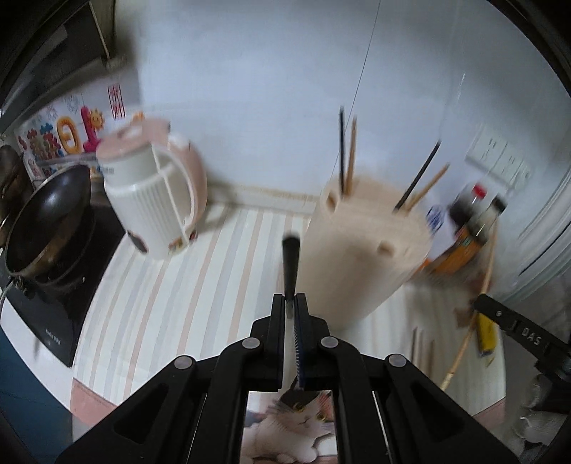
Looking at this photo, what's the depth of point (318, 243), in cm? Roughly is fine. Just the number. 22
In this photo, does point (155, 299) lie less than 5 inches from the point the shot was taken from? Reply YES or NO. NO
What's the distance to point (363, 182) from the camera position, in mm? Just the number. 252
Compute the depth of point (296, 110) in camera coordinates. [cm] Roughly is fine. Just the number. 30
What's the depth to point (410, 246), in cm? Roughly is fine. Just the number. 20
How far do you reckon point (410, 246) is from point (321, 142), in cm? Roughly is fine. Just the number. 24
